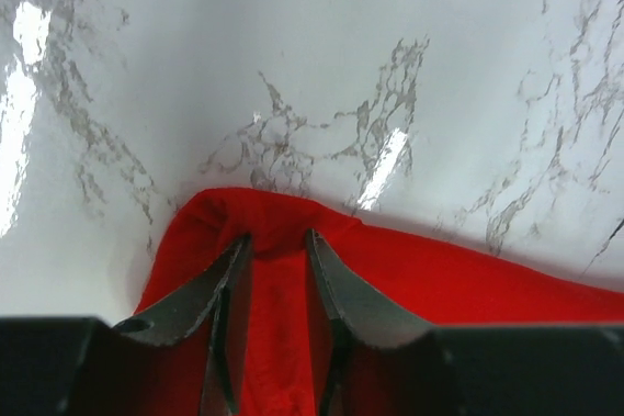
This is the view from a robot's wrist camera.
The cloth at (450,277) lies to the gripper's right.
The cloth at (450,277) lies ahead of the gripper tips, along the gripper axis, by 0.3 inches.
